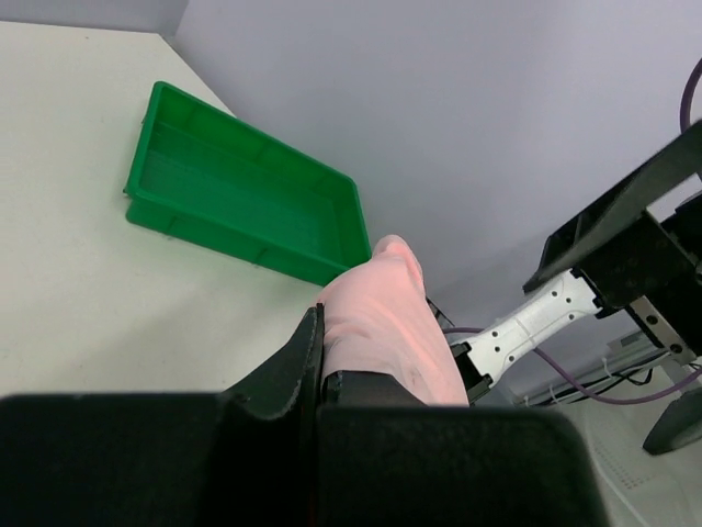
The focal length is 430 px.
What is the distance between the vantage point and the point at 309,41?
29.30 inches

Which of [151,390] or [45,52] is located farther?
[45,52]

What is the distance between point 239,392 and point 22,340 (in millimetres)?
404

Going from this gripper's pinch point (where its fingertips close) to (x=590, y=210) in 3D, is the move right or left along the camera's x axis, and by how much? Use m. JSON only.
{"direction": "right", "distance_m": 0.146}

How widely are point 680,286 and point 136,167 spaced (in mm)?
516

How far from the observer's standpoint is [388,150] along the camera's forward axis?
2.515 ft

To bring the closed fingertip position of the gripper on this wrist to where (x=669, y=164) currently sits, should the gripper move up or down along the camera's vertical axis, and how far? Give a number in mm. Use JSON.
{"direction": "up", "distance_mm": 68}

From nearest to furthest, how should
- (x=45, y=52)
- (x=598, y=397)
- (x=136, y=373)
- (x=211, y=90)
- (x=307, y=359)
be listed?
(x=307, y=359)
(x=136, y=373)
(x=45, y=52)
(x=598, y=397)
(x=211, y=90)

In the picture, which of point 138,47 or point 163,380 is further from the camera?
point 138,47

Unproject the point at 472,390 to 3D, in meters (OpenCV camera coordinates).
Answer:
(0.143, 0.144, 0.498)

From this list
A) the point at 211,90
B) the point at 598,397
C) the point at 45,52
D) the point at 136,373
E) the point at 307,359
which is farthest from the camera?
the point at 211,90

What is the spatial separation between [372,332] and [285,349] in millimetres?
33

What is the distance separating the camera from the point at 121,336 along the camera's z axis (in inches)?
17.02

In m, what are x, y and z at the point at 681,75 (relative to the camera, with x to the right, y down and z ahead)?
(0.443, -0.255, 0.566)

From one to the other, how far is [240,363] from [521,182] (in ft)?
1.699

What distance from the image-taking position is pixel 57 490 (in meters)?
0.030

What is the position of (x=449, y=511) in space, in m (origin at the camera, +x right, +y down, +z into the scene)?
(0.007, 0.016, 0.029)

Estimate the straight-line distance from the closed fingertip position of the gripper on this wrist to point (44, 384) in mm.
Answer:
347

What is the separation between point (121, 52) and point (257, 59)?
0.228 metres

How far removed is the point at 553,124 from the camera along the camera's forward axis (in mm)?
646

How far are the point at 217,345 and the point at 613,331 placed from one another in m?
0.664

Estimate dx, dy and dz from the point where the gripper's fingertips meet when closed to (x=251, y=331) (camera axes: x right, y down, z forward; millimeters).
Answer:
(-117, 64, 392)

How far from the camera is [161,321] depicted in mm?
470

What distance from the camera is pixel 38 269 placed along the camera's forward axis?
41.8cm

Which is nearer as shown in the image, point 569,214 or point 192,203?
point 192,203

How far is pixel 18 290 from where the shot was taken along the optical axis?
0.395 meters

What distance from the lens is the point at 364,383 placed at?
8.3cm
